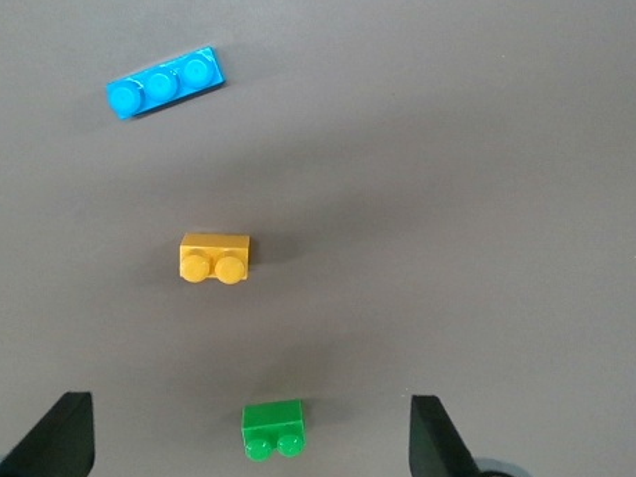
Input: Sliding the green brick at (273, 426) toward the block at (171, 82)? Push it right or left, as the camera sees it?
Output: left
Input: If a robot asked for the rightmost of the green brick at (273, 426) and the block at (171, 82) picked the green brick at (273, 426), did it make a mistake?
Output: no
